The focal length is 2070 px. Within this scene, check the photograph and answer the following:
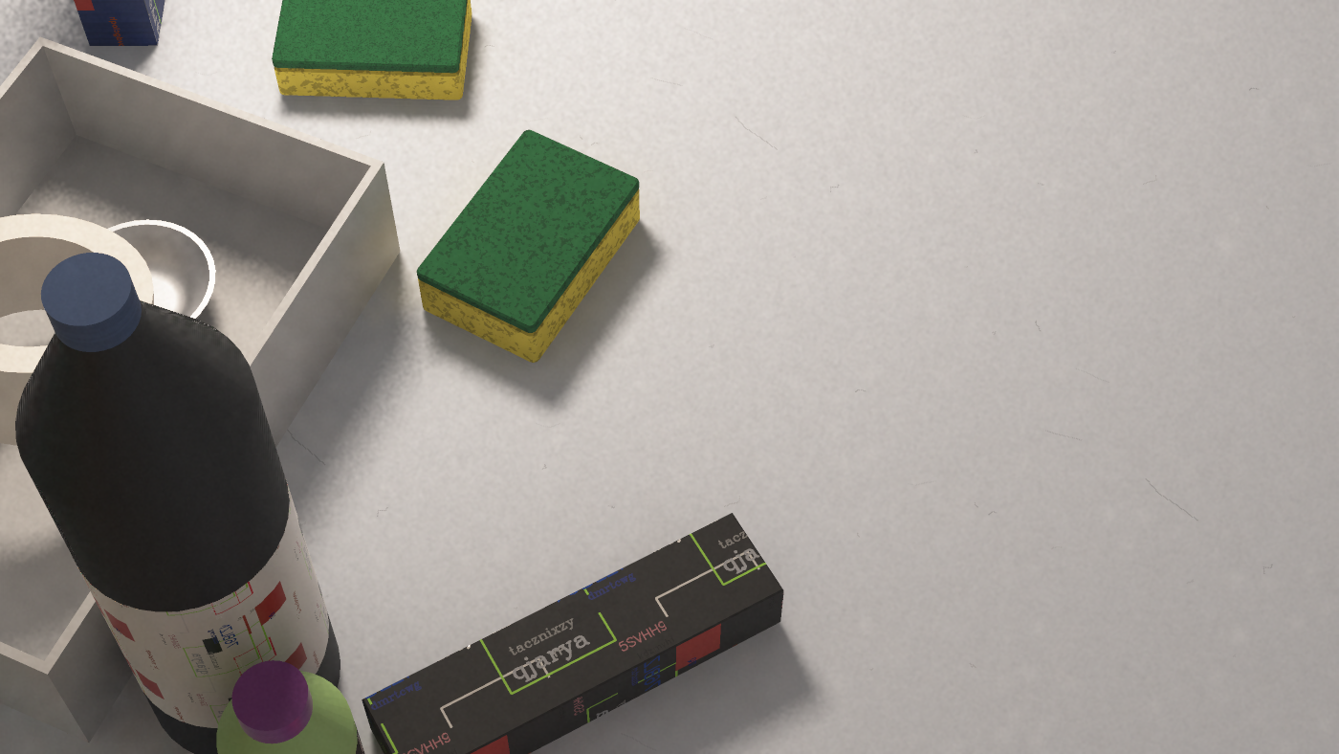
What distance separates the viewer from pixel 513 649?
3.038 ft

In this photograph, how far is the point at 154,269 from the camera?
106.9cm

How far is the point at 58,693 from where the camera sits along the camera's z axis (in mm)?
891

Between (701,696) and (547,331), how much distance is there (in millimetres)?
205

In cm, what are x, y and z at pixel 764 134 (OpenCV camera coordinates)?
(5.2, -13.2, 112.7)

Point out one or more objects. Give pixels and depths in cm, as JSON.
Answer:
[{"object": "box", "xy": [584, 651], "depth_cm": 92.5}]

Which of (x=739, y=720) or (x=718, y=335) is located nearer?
(x=739, y=720)

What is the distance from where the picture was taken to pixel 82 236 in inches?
39.34

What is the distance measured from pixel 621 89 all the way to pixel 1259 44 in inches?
14.14

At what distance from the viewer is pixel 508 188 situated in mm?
1064

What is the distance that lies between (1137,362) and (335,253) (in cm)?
40.5

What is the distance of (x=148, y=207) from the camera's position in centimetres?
109.6

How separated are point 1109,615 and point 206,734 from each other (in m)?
0.418

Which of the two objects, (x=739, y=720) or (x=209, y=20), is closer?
(x=739, y=720)

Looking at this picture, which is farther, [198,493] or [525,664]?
[525,664]

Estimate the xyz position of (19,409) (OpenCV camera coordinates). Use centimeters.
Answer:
(-23.7, 1.2, 75.5)

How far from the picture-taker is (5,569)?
3.220 feet

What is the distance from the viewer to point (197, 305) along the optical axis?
104.8cm
